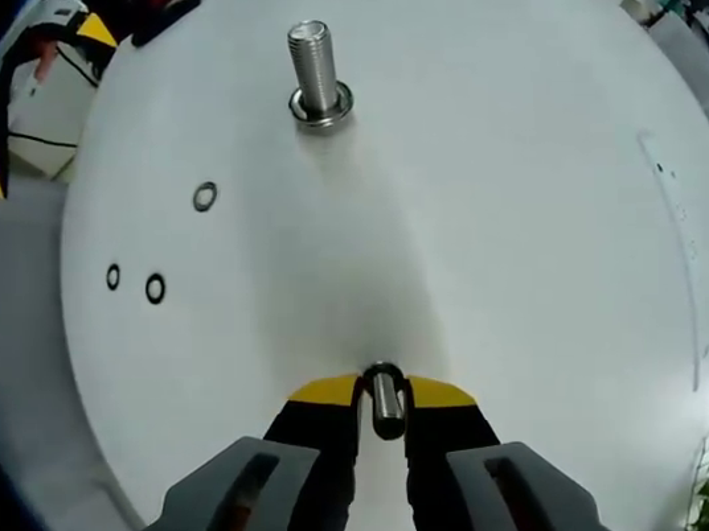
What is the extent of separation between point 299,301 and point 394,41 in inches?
7.93

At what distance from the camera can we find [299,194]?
146 mm

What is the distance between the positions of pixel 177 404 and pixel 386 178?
18.2cm

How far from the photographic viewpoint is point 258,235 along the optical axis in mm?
143

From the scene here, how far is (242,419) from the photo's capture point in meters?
0.128

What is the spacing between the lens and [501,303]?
13.1 cm

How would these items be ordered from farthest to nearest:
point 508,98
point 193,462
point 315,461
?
point 508,98 > point 193,462 > point 315,461

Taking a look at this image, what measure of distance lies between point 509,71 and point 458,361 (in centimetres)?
21.5

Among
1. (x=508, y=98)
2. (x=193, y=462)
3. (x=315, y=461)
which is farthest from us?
(x=508, y=98)

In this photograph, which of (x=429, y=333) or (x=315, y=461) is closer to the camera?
(x=315, y=461)

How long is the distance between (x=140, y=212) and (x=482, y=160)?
0.226 m

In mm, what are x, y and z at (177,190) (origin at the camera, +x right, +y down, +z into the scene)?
(-115, -47, 152)

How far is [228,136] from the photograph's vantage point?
156 mm

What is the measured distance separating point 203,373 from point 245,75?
205mm

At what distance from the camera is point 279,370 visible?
13.2 centimetres

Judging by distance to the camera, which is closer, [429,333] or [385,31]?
[429,333]

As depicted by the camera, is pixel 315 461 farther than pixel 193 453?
No

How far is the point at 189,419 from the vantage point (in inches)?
5.06

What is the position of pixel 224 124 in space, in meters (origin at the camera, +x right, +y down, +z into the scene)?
(-0.089, -0.094, 0.158)

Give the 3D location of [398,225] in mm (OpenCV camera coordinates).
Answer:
(22, -20, 140)

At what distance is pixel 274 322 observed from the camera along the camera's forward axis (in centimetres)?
13.6

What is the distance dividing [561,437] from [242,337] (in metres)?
0.199

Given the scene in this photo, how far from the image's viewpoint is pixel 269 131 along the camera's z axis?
0.154 metres
